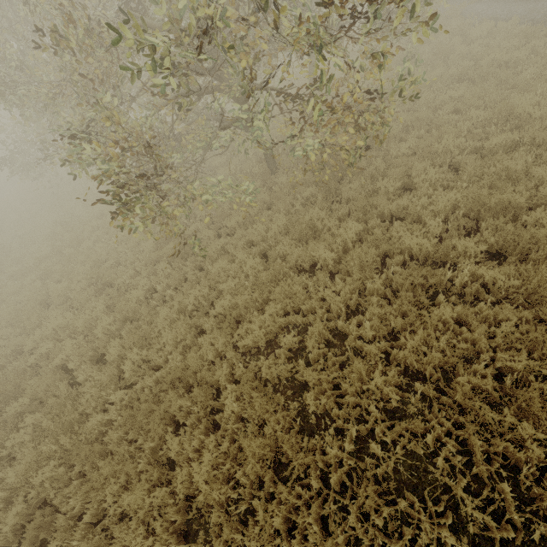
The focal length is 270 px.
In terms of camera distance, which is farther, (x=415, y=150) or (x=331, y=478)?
(x=415, y=150)

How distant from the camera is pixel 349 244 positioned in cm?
598

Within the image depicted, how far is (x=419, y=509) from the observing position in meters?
3.27

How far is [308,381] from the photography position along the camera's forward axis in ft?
15.5

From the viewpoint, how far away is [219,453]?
15.1ft

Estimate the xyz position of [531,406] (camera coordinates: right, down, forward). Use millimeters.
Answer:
(3259, 1681, 3459)

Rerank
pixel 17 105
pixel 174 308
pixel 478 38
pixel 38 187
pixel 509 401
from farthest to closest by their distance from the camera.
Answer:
pixel 38 187
pixel 478 38
pixel 17 105
pixel 174 308
pixel 509 401

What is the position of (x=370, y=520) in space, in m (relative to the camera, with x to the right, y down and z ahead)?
(1.16, 2.95, 3.26)

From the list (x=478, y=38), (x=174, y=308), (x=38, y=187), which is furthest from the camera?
(x=38, y=187)

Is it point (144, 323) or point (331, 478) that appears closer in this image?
point (331, 478)

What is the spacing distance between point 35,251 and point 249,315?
12.6 m

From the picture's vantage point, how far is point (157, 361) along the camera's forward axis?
19.6 feet

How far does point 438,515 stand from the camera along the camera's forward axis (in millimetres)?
3303

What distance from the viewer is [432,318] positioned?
13.9 ft

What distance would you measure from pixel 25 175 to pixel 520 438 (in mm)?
23625

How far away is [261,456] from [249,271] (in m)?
3.70

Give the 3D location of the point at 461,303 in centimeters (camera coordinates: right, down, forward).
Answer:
(328, 53, 476)

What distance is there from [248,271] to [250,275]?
0.45 feet

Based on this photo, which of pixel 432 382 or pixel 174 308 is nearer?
pixel 432 382

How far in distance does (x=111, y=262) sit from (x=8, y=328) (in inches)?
162

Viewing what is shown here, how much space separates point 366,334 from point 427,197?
3.78 metres

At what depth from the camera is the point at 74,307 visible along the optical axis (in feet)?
27.6

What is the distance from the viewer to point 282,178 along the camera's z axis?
878 cm
